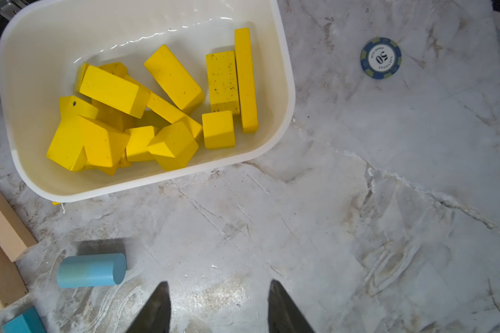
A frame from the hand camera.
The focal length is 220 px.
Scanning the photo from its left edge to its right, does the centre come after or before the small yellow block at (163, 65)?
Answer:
after
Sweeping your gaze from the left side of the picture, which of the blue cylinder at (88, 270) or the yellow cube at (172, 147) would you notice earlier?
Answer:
the blue cylinder
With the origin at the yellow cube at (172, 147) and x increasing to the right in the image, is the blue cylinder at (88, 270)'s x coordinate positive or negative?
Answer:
negative
